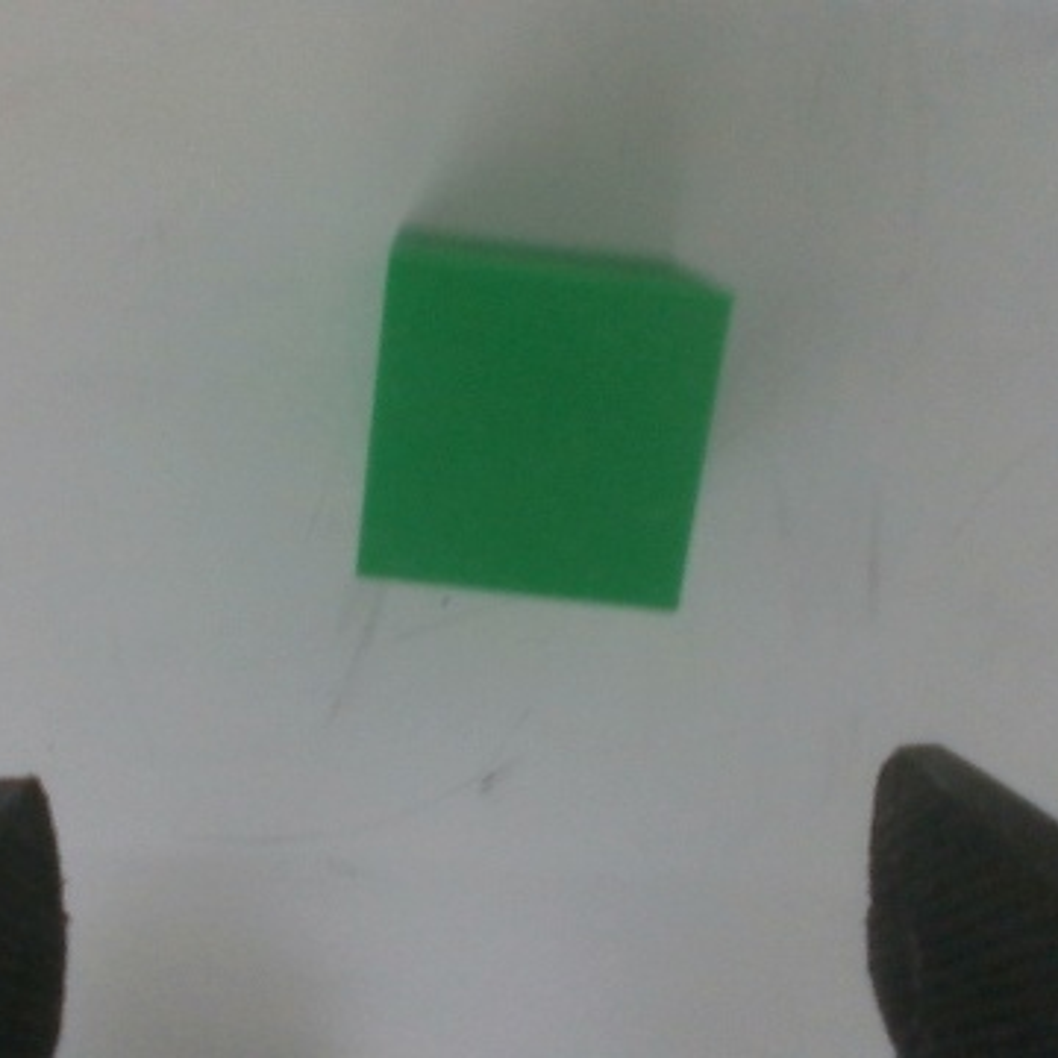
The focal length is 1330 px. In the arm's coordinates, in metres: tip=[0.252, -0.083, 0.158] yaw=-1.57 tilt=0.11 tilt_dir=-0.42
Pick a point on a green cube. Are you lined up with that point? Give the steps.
Green cube: pixel (548, 365)
Spot straight below the gripper: (434, 583)
Offset right in the image ≈ 0.017 m
Offset up in the image ≈ 0.033 m
Image right, in the arm's axes = (cos(yaw), sin(yaw)) = (cos(-1.57), sin(-1.57)) = (0.001, -1.000)
Image up, in the arm's axes = (-sin(yaw), cos(yaw)) = (1.000, 0.001)
Move = offset right × image right + offset up × image up = 0.017 × (0.001, -1.000) + 0.033 × (1.000, 0.001) = (0.033, -0.017) m
New position = tip + move = (0.252, -0.083) + (0.033, -0.017) = (0.285, -0.100) m
Distance to move = √(0.033² + (-0.017)²) = 0.037 m
Lined up (within 0.02 m)? 0.037 ≥ 0.02, so no
